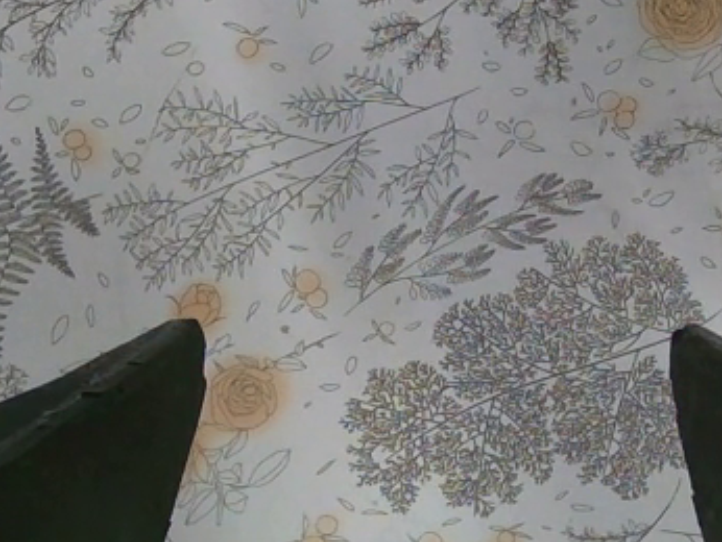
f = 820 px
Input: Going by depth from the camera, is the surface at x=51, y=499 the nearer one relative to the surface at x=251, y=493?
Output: yes
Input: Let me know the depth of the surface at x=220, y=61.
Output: 332 mm
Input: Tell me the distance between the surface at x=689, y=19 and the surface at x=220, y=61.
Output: 192 mm
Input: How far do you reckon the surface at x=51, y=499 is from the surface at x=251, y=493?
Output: 245 mm
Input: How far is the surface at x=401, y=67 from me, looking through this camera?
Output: 326 mm
